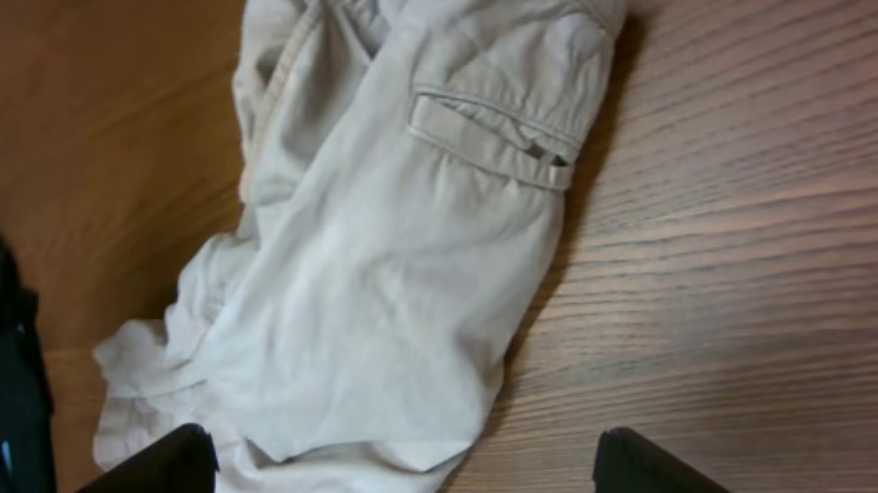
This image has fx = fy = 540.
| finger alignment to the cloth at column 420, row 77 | 0.006 m to the right / 0.046 m up |
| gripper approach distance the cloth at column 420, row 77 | 0.158 m |
